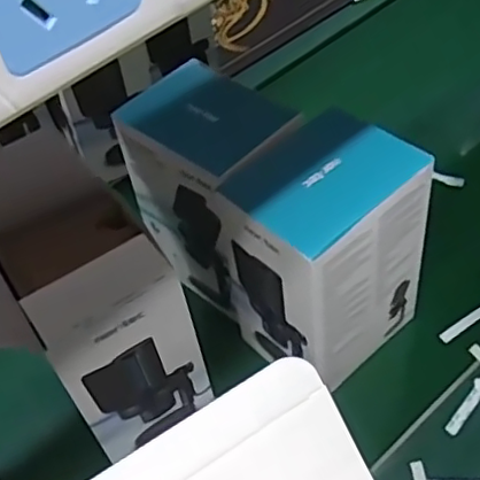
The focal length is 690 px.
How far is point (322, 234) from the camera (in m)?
0.59
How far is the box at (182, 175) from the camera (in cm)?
70.9
